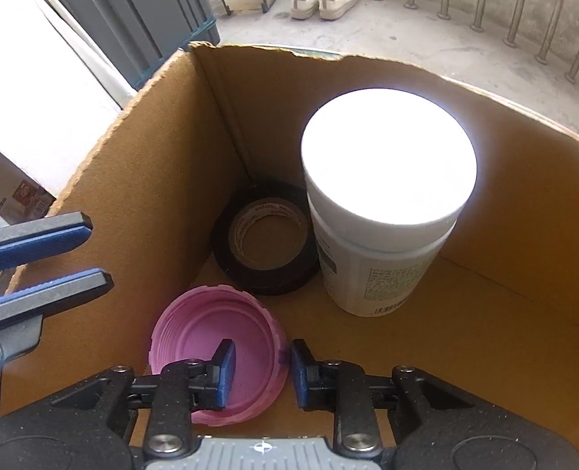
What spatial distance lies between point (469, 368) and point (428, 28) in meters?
1.339

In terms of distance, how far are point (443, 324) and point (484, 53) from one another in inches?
50.28

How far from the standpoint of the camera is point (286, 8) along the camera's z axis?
116.4 centimetres

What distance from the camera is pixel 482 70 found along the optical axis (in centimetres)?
92.0

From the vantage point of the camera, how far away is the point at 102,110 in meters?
0.716

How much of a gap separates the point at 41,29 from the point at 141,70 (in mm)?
380

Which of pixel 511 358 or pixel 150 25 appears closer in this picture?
pixel 511 358

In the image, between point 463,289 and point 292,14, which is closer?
point 463,289

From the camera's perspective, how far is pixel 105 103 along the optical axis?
71.7 centimetres

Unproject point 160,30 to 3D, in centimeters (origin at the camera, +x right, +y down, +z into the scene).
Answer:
(-36.8, -63.0, 79.6)

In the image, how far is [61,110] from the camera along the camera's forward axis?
600 mm

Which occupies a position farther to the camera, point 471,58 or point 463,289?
point 471,58

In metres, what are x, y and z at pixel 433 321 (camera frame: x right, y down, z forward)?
(0.085, 0.048, 0.173)

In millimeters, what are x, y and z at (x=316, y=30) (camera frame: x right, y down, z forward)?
(117, -774, 1067)

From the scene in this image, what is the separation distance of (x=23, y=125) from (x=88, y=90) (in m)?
0.194

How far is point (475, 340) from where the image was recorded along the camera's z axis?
0.164 meters

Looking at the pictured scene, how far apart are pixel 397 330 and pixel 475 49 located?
129.3 centimetres

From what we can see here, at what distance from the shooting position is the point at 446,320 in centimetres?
17.2

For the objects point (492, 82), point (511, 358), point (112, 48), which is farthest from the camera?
point (492, 82)

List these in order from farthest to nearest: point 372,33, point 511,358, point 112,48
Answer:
1. point 372,33
2. point 112,48
3. point 511,358

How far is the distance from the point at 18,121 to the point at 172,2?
1.896 feet

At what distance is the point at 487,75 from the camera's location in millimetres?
908

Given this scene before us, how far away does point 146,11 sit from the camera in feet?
2.361
